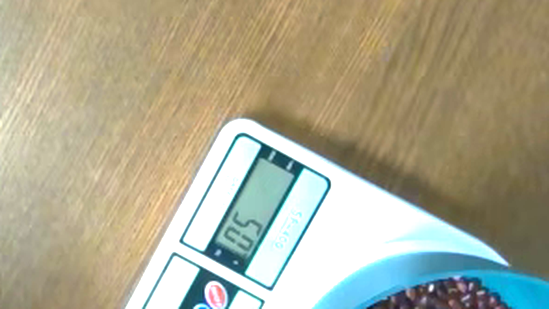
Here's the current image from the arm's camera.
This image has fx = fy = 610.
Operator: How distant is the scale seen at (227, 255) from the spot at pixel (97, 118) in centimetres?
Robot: 10.0 cm
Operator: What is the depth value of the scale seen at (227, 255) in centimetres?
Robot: 32.4 cm
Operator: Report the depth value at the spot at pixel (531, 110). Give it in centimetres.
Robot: 34.2 cm
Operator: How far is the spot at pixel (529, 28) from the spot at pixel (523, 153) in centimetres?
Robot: 7.0 cm
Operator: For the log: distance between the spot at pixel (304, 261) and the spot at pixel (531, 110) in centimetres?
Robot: 15.1 cm
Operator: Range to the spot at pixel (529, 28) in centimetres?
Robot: 33.0 cm
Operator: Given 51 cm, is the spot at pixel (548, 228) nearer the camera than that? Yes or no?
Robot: yes
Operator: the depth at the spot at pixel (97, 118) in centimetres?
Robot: 31.7 cm
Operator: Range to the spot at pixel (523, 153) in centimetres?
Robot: 34.8 cm
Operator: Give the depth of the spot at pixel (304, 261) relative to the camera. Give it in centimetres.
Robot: 32.4 cm
